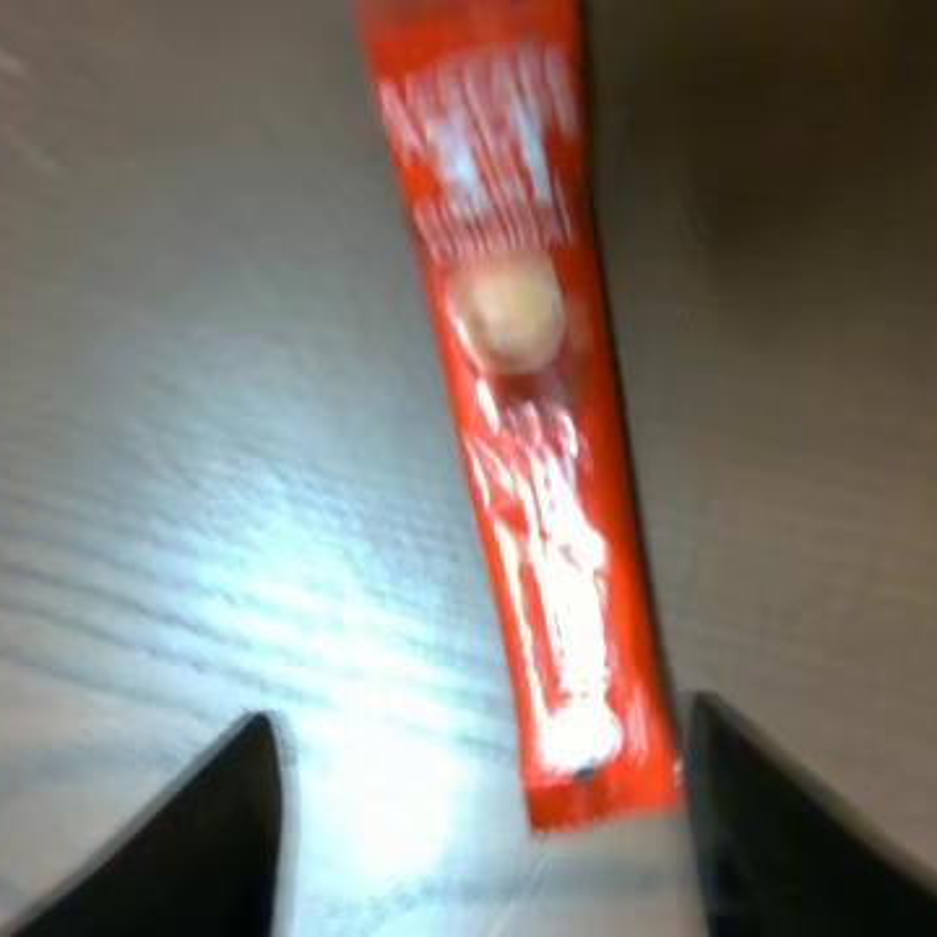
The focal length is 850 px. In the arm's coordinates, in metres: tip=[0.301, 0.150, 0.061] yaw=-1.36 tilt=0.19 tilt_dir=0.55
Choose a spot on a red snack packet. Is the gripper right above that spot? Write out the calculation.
Red snack packet: at (477, 61)
Where the gripper would land: (486, 558)
Offset right in the picture ≈ -0.002 m
Offset up in the picture ≈ 0.087 m
Picture right, in the arm's axes = (cos(yaw), sin(yaw)) = (cos(-1.36), sin(-1.36)) = (0.209, -0.978)
Picture up, in the arm's axes = (-sin(yaw), cos(yaw)) = (0.978, 0.209)
Move = offset right × picture right + offset up × picture up = -0.002 × (0.209, -0.978) + 0.087 × (0.978, 0.209) = (0.085, 0.020) m
Target = tip + move = (0.301, 0.150) + (0.085, 0.020) = (0.386, 0.170) m
Distance to move = √(0.085² + 0.020²) = 0.087 m
Lined up (within 0.02 m)? 0.087 ≥ 0.02, so no
